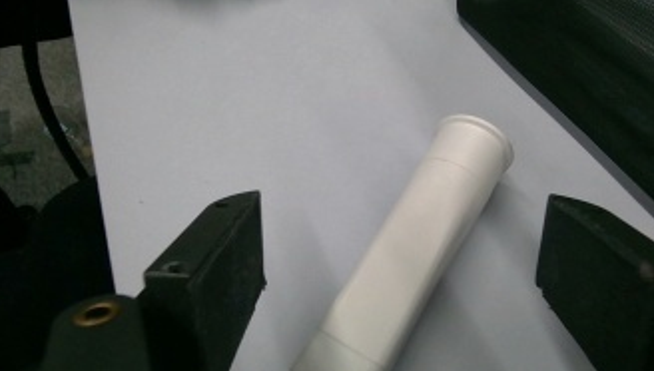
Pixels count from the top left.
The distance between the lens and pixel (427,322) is 12.4 centimeters.
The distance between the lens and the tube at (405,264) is 11.2 centimeters.
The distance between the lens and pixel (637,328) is 6.4 centimeters.
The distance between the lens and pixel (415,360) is 11.8 centimeters.
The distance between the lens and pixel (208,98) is 19.2 centimeters.
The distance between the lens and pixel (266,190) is 15.9 centimeters.
